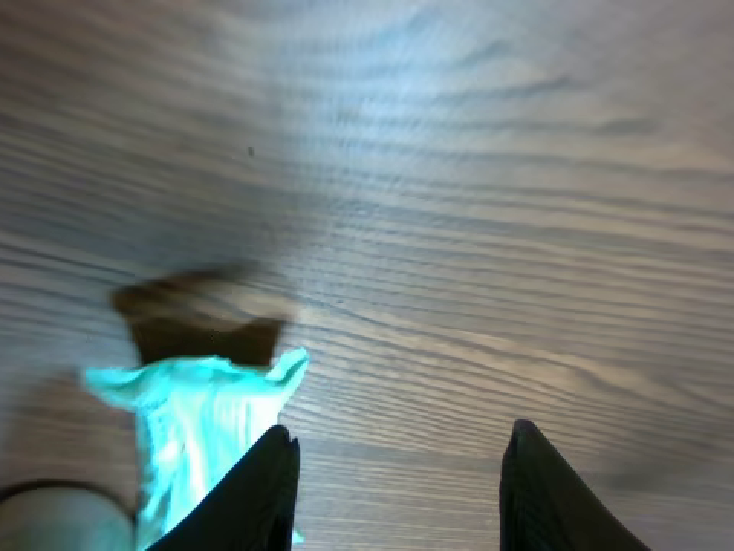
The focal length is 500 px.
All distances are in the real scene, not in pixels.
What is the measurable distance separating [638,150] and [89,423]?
26.8cm

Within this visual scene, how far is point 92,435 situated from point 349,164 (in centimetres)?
15.9

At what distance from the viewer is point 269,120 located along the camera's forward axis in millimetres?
181

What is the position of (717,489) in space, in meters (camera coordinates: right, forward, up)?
(0.253, 0.346, -0.154)

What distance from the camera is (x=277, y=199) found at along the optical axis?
19.3 cm

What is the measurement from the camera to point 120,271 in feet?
0.626

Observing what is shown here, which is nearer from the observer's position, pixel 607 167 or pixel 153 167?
pixel 153 167

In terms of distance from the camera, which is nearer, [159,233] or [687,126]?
[159,233]

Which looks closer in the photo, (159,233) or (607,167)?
(159,233)

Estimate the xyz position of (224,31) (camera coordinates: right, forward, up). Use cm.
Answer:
(-4.8, 16.7, 8.1)

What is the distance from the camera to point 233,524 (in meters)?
0.061

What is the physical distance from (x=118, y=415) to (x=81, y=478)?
0.037 metres

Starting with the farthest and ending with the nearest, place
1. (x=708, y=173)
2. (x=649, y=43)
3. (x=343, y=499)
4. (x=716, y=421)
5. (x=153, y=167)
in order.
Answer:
(x=716, y=421)
(x=343, y=499)
(x=708, y=173)
(x=649, y=43)
(x=153, y=167)

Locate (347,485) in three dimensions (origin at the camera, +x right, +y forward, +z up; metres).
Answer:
(-0.010, 0.261, -0.111)

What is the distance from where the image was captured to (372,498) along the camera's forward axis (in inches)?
10.57

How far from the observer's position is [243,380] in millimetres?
182

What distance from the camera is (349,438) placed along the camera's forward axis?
24.8cm

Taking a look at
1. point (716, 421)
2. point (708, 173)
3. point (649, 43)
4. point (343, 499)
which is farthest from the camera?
point (716, 421)

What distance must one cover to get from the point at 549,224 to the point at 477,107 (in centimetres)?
6.5

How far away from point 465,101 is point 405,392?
137mm

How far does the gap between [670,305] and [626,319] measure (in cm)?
2.7

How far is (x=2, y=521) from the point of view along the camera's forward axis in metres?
0.204

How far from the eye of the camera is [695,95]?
214 mm
